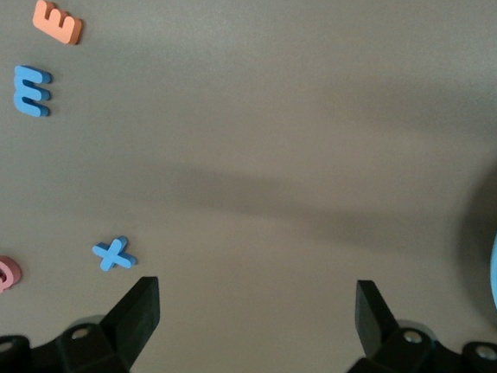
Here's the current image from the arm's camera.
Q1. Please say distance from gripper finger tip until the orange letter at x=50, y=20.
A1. 0.244 meters

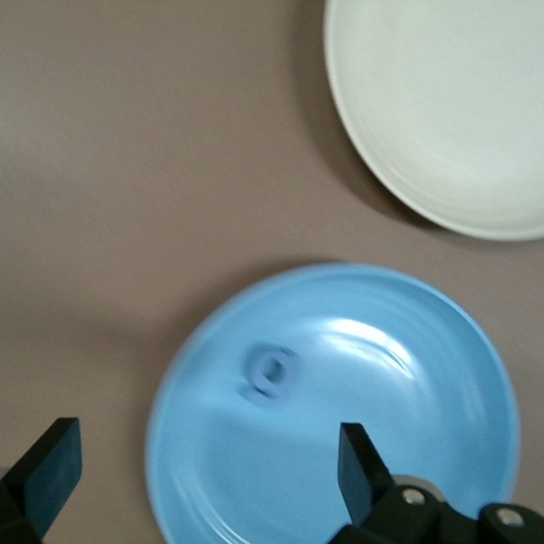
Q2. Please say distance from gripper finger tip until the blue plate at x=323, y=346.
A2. 0.101 meters

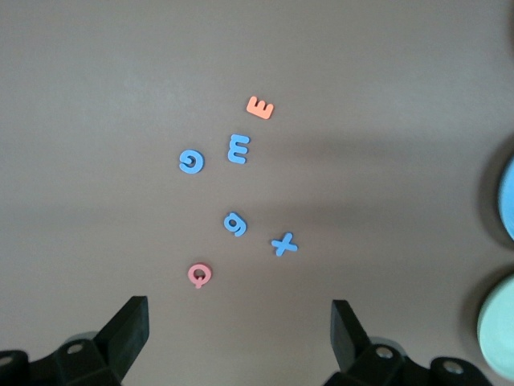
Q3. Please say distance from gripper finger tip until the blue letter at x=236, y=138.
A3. 0.283 meters

